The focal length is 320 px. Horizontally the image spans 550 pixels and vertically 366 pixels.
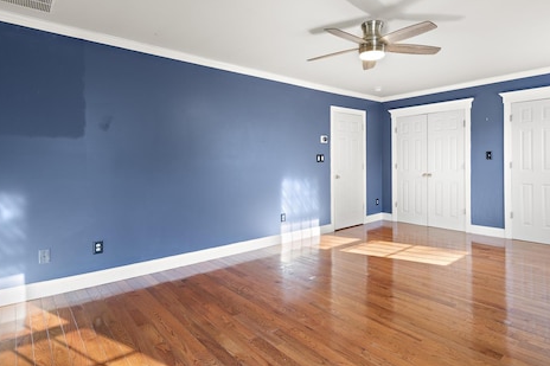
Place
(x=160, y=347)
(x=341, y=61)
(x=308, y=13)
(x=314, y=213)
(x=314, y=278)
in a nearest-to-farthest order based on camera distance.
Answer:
(x=160, y=347) → (x=308, y=13) → (x=314, y=278) → (x=341, y=61) → (x=314, y=213)

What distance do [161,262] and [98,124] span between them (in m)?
1.68

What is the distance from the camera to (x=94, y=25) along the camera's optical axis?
3.16 m

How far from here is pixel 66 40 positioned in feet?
10.6

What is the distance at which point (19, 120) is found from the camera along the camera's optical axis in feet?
9.98

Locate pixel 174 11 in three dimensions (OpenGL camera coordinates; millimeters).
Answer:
(-887, 1532, -2840)

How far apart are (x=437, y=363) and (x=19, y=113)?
394 centimetres

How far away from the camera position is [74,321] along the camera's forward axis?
8.95ft

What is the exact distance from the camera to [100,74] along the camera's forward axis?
3.42 metres

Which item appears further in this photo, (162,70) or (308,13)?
(162,70)

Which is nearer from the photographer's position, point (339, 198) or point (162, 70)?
point (162, 70)

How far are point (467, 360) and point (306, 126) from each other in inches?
154

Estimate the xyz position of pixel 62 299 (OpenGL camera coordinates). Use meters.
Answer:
(-1.99, -1.08, -3.17)

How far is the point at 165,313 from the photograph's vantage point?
2.83 metres

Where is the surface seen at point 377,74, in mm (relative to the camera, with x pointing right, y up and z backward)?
(1578, 1679, -4847)

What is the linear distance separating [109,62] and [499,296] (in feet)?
14.9

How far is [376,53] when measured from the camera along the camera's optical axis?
9.61 feet

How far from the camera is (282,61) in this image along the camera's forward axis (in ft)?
13.8

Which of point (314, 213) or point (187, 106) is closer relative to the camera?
point (187, 106)

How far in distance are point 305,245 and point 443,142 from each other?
3.24 m

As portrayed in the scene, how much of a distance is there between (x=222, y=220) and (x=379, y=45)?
9.37 ft

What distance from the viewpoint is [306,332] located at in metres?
2.48

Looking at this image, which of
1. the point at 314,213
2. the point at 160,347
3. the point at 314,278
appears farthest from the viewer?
the point at 314,213
